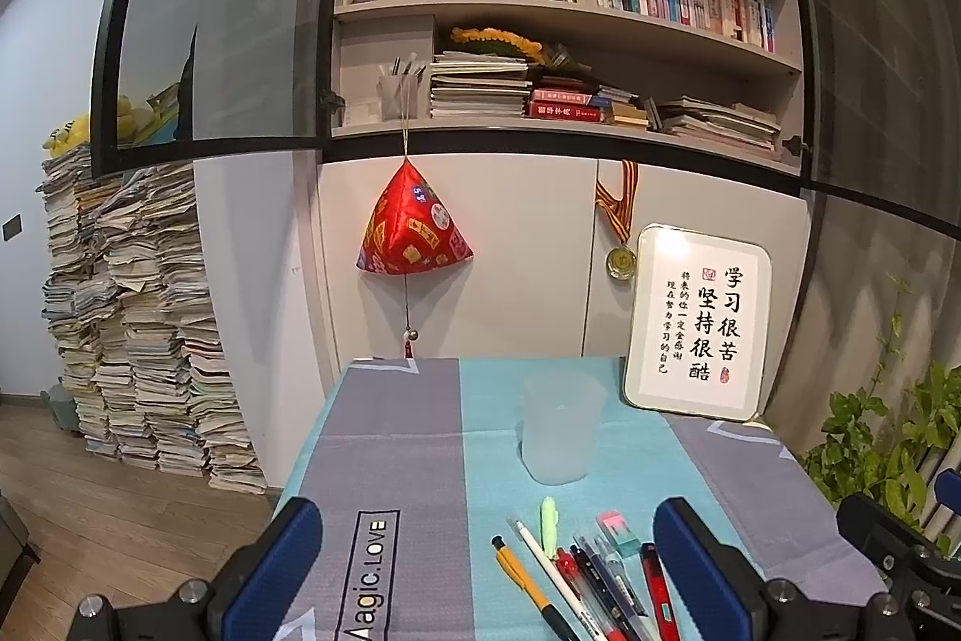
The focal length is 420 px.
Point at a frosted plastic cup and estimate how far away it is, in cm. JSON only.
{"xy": [559, 427], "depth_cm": 37.1}
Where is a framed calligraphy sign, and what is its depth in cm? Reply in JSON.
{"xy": [698, 324], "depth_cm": 49.7}
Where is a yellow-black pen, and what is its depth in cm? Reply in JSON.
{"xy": [538, 597], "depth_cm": 28.8}
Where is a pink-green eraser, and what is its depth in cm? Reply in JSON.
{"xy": [617, 528], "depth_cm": 34.2}
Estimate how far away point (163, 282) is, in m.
0.769
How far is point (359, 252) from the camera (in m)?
0.751
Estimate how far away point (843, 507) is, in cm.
11.4
